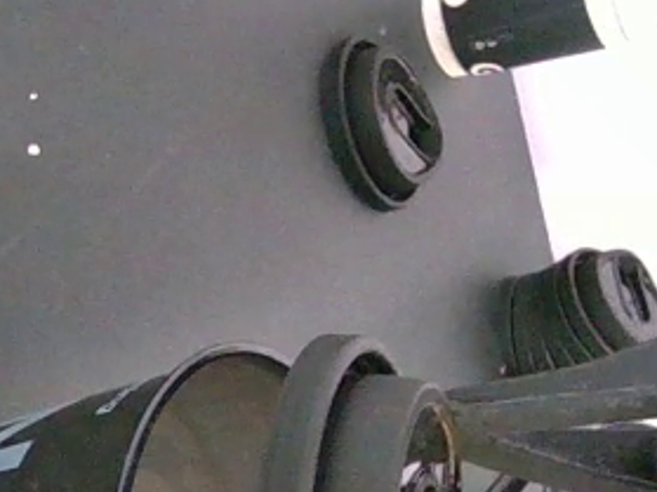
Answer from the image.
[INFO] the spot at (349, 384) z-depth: 7 in.
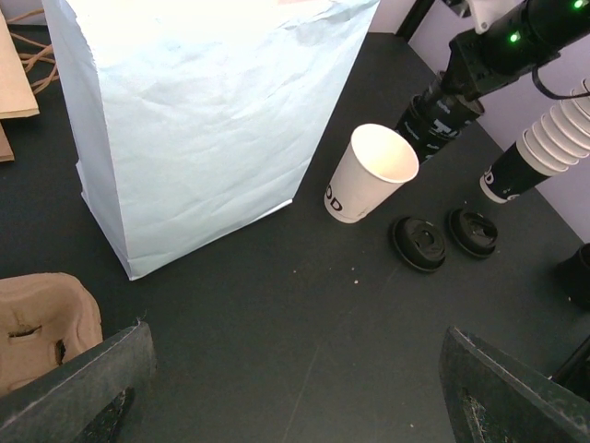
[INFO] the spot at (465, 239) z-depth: 21 in.
